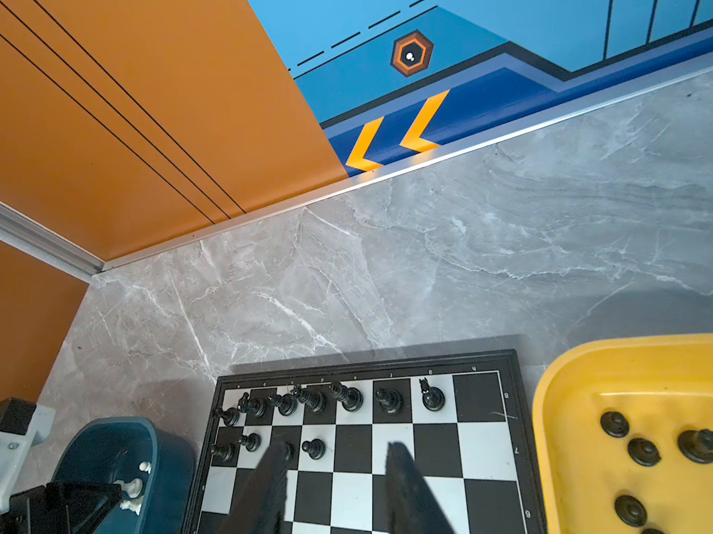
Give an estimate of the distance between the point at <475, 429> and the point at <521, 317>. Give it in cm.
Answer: 10.3 centimeters or so.
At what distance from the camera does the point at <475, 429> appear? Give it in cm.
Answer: Roughly 27.4 centimeters.
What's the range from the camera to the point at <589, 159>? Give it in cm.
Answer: 36.6 centimeters or so.
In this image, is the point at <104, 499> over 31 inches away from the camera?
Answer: No
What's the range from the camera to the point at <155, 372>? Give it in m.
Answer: It's 0.479 meters away.
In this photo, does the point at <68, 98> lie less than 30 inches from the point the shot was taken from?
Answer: Yes
